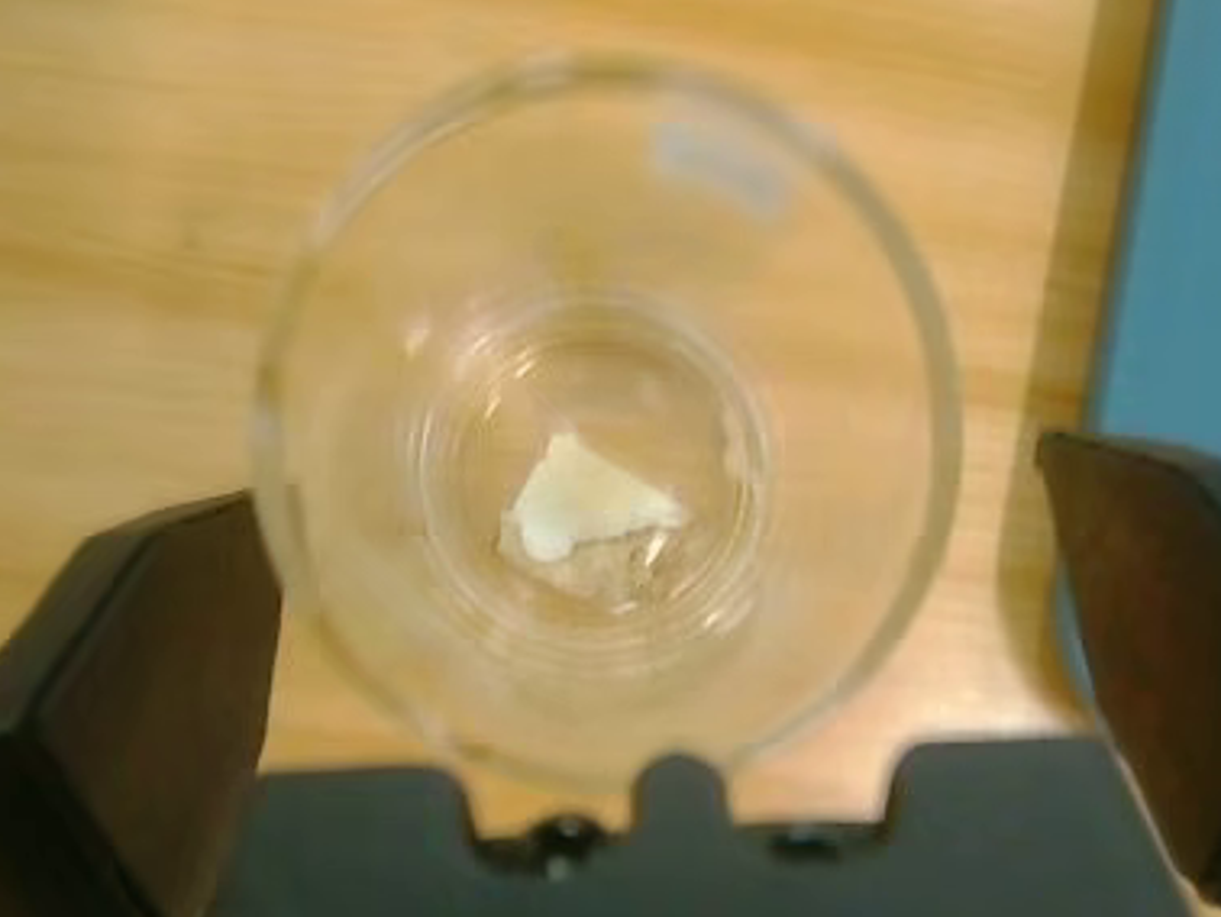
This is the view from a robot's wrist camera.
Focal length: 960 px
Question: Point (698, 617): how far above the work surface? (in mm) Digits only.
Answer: 0

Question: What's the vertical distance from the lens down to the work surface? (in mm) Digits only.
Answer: 179

